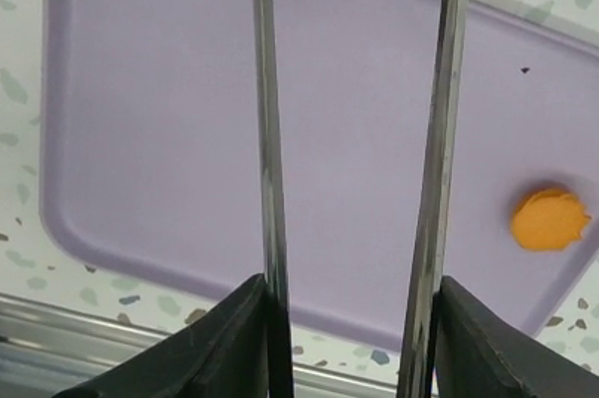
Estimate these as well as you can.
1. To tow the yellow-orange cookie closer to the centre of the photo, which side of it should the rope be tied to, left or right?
left
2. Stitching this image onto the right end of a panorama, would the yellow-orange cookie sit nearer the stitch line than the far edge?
no
